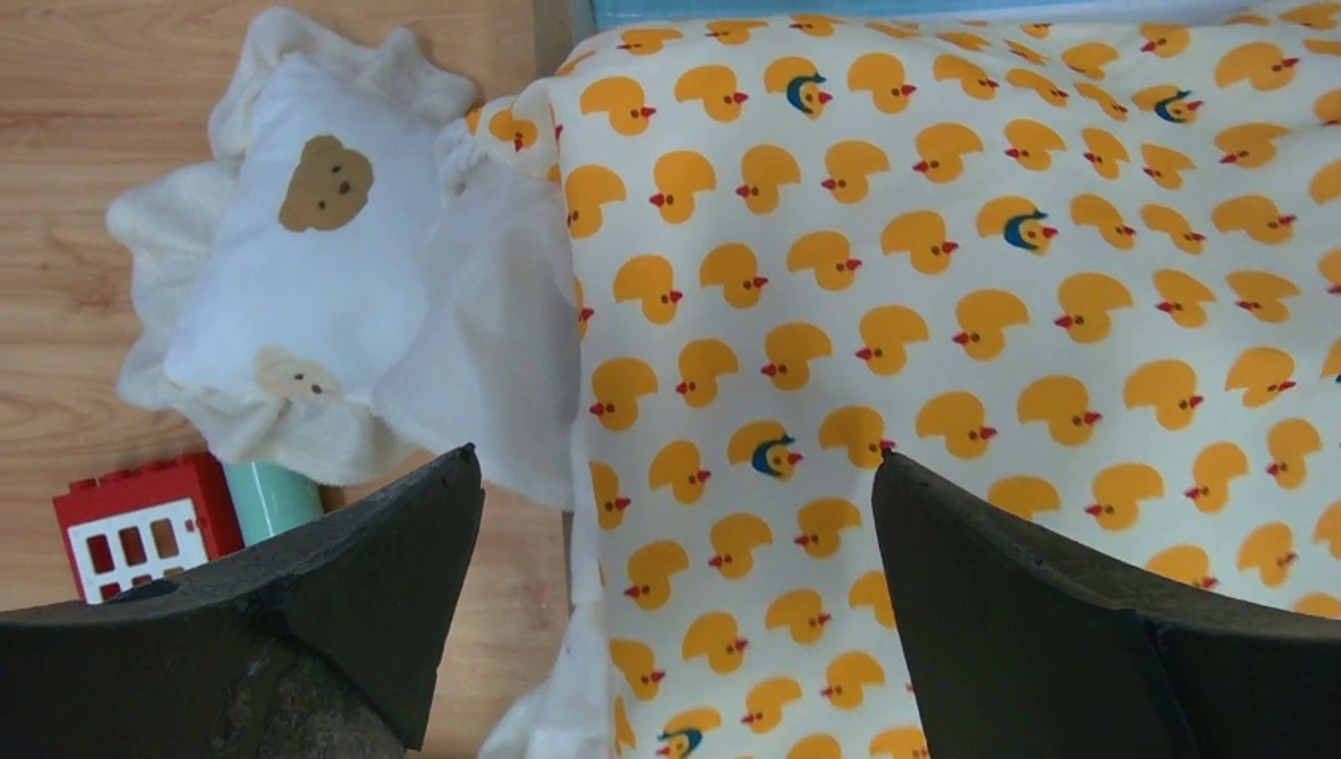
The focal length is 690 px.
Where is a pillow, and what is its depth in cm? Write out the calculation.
Position in the image: (304, 309)
Edge pixels: (274, 394), (378, 98)
Size in the image = √((378 − 274)² + (394 − 98)²) = 314 px
Real size ≈ 12.6 cm
Distance from the camera = focal length × real size / size in the image = 690 × 12.6 / 314 = 27.7 cm
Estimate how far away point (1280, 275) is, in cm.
15.1
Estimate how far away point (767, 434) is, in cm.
16.4
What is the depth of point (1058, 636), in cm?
7.8
